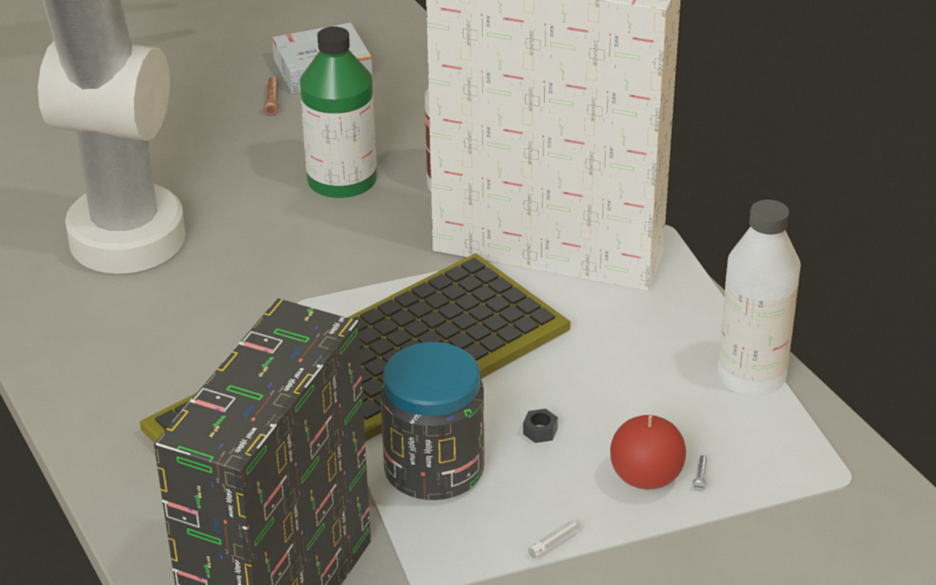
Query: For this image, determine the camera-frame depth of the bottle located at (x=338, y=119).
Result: 1.76 m
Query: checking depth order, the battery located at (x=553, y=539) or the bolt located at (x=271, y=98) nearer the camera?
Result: the battery
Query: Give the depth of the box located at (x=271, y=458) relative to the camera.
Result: 1.24 m
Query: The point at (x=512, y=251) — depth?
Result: 1.72 m
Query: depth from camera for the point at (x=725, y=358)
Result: 1.58 m
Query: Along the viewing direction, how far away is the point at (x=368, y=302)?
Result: 1.69 m
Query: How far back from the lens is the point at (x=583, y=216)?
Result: 1.67 m
